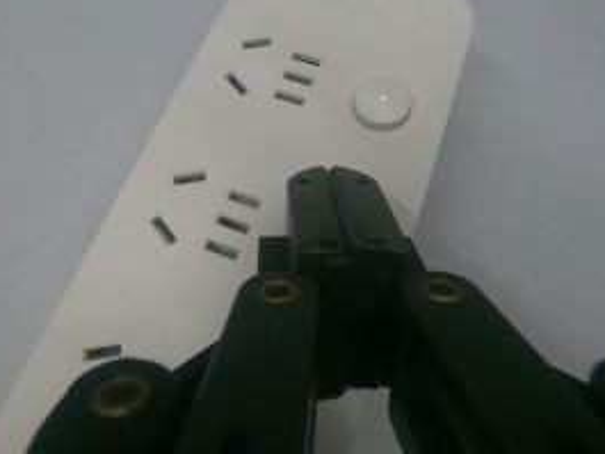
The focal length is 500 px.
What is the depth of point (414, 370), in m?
0.065
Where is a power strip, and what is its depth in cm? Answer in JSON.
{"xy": [318, 83], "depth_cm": 12.7}
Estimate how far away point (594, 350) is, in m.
0.128
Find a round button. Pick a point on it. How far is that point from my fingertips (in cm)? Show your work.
Where the fingertips would meet: pixel (312, 208), depth ~ 11.2 cm
Round button: pixel (382, 94), depth ~ 12.3 cm
Forward = object depth - fingertip depth = 12.3 - 11.2 = 1.1 cm
Right of the fingertips ~ 1.8 cm
Down from the fingertips ~ -2.8 cm
Distance = sqrt(forward**2 + right**2 + down**2) = sqrt(1.1**2 + 1.8**2 + (-2.8)**2) = 3.5 cm
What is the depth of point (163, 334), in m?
0.103
